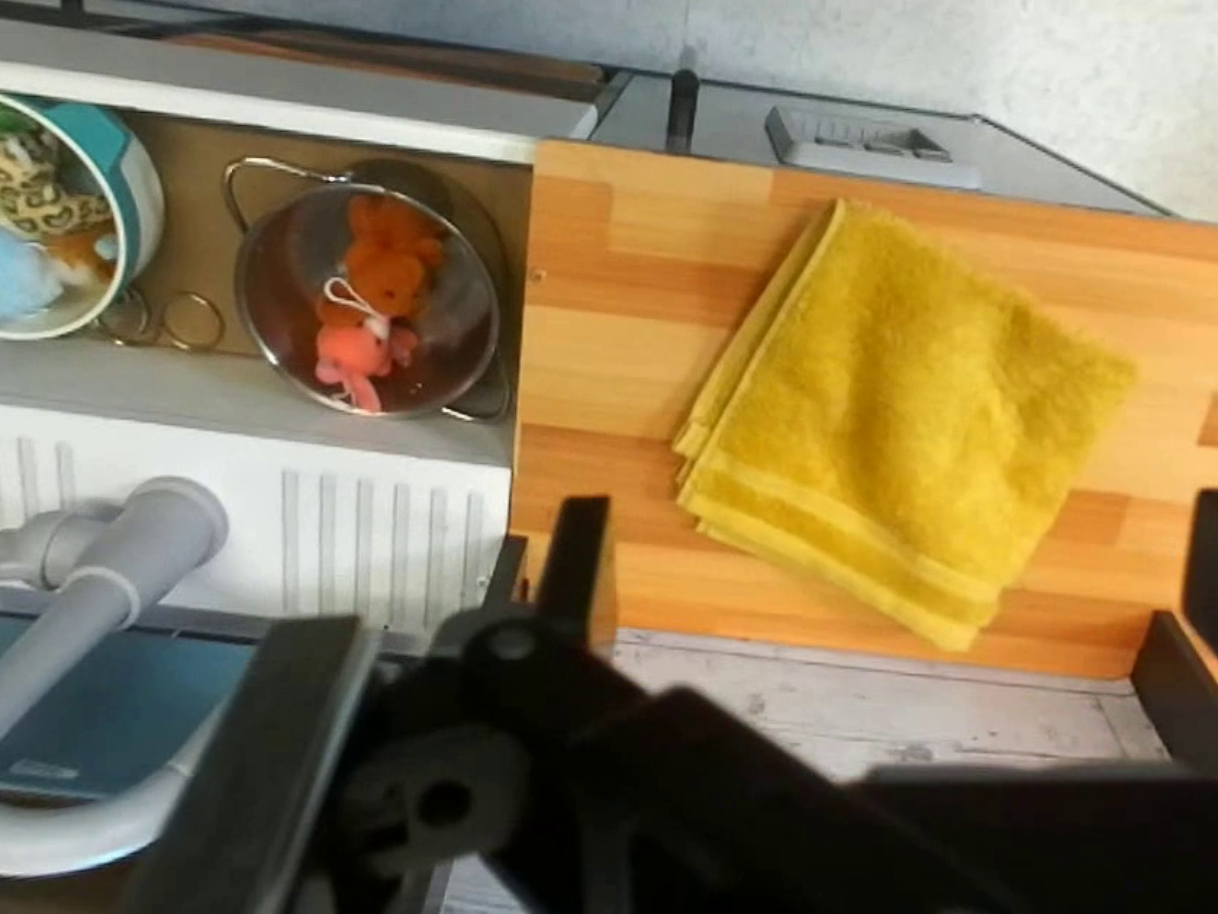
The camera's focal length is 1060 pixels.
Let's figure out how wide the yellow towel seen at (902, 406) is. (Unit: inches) roughly 6.8 inches
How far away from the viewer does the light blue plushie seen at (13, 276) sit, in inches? roughly 20.6 inches
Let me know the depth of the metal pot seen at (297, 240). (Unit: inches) roughly 21.2 inches
